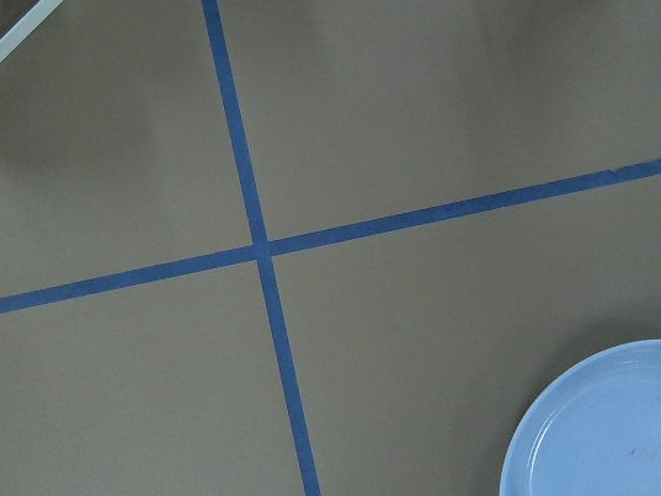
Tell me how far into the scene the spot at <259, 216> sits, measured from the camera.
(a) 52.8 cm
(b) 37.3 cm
b
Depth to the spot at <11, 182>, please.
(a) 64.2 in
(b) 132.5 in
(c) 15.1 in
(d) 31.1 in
c
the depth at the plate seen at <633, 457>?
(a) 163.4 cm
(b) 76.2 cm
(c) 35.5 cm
c
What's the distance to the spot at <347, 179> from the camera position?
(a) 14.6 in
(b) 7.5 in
a
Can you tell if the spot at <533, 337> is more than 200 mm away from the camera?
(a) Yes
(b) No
a
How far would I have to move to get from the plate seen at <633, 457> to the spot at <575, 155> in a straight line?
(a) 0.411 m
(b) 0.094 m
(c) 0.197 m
c
